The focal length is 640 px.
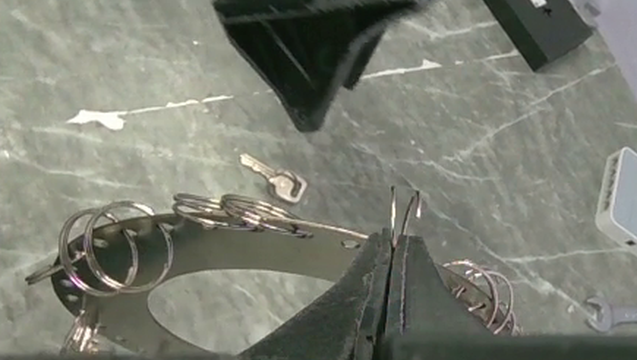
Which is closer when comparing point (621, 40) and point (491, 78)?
point (491, 78)

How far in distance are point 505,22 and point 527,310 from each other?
1.017ft

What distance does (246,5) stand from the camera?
0.923 feet

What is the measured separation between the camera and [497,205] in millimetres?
561

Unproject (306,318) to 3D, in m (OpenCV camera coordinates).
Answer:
(-0.001, 0.020, 0.096)

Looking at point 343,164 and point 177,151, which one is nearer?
point 177,151

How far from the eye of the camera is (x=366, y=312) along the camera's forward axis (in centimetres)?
9.5

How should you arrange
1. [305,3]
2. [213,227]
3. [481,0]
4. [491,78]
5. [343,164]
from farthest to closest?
1. [481,0]
2. [491,78]
3. [343,164]
4. [305,3]
5. [213,227]

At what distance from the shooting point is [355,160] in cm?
52.2

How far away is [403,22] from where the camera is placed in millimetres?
605

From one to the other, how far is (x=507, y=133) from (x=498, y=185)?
62mm

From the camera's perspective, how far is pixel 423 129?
0.562 m

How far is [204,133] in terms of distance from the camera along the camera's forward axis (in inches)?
18.90

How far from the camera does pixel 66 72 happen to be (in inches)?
18.11

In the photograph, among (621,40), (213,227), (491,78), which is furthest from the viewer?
(621,40)

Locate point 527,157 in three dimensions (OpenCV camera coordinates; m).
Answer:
(0.206, -0.022, 0.601)

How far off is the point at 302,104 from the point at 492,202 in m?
0.292

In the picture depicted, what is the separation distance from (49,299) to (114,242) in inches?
10.10

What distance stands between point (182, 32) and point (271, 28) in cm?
23.3

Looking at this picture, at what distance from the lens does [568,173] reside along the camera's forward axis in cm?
61.5

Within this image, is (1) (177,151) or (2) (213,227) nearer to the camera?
(2) (213,227)

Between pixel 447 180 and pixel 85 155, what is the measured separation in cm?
28.4

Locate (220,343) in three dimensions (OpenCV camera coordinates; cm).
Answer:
(-6.1, 10.5, 42.6)
